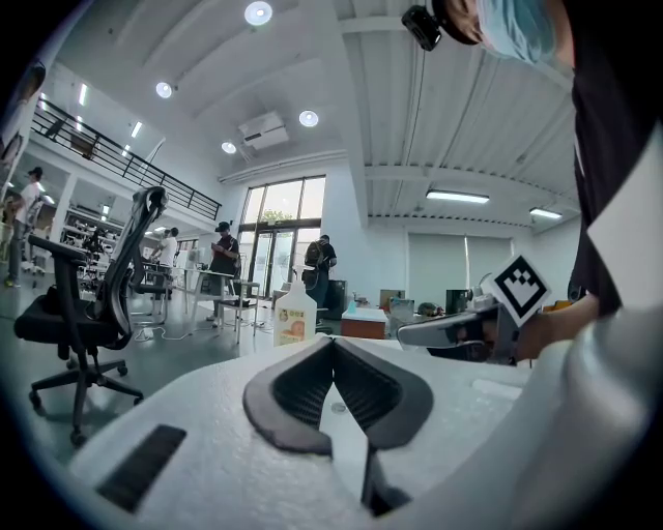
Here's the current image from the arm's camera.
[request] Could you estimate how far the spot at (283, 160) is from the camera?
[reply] Roughly 183.5 in from the viewpoint.
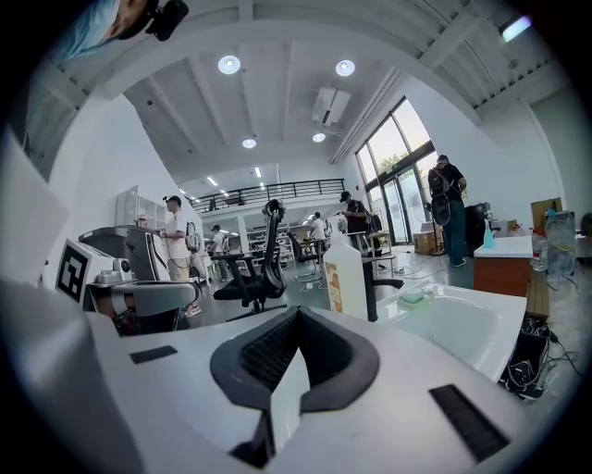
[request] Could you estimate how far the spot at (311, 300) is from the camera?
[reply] Roughly 65.5 in from the viewpoint.
